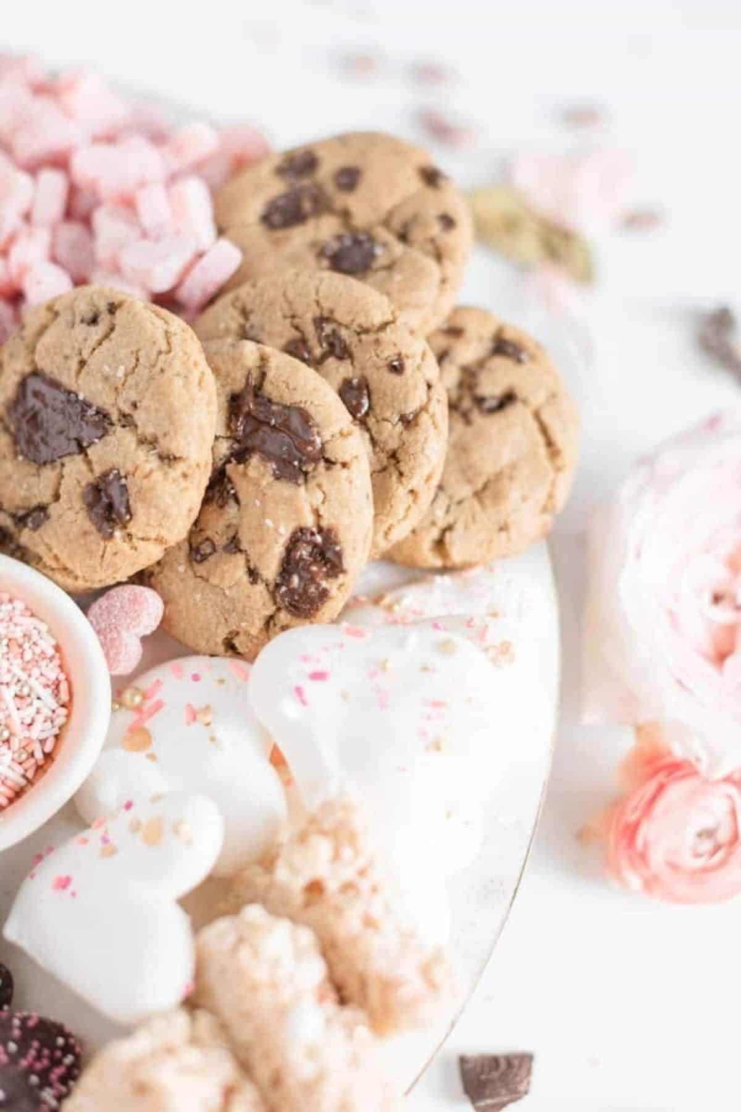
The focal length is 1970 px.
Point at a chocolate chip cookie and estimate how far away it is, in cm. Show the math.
Position in the image: (269, 508)
Opposite edges: (238, 655), (298, 361)
Size in pixels = sqrt((298 - 238)**2 + (655 - 361)**2) = 300 px
True size ~ 6.5 cm
Distance from the camera = focal length * true size / size in pixels = 1970 * 6.5 / 300 = 42.7 cm
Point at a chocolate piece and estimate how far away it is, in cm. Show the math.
Position in the image: (275, 433)
Opposite edges: (230, 398), (312, 464)
Size in pixels = sqrt((312 - 230)**2 + (464 - 398)**2) = 105 px
True size ~ 2.3 cm
Distance from the camera = focal length * true size / size in pixels = 1970 * 2.3 / 105 = 43.2 cm
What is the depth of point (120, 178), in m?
0.475
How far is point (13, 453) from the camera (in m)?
0.433
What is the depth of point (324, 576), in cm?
42.6
